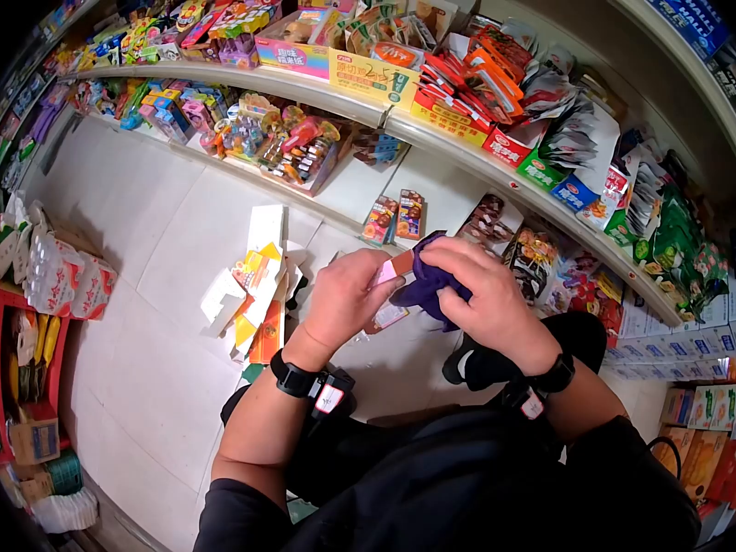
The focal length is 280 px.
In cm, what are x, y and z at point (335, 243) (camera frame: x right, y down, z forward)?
(-11.2, -11.0, 97.0)

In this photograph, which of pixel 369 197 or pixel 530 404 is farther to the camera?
pixel 369 197

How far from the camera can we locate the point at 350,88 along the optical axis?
0.425m

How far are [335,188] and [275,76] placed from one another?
0.431m

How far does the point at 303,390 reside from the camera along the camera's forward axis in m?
0.313

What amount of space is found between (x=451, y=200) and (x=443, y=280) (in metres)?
0.610

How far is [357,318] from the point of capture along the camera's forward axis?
31.8cm

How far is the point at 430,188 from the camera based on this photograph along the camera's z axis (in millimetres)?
826

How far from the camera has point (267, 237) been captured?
2.953ft

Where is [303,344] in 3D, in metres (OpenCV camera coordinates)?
(-0.076, 0.080, 0.321)

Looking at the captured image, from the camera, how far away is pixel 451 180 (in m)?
0.840

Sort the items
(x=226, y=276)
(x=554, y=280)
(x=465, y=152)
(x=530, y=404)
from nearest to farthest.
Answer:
(x=530, y=404), (x=465, y=152), (x=554, y=280), (x=226, y=276)

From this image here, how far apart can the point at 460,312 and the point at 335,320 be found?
13.5cm

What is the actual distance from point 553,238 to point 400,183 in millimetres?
523

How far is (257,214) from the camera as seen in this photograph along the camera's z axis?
2.981 ft

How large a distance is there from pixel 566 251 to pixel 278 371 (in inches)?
37.82

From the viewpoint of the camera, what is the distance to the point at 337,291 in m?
0.300

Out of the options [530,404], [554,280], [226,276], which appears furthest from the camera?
[226,276]

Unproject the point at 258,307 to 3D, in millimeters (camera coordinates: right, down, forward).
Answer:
(-348, 96, 845)

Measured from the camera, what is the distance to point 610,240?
391 mm

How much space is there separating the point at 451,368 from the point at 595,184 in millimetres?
677

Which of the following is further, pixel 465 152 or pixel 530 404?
pixel 465 152

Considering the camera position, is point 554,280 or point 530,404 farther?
point 554,280
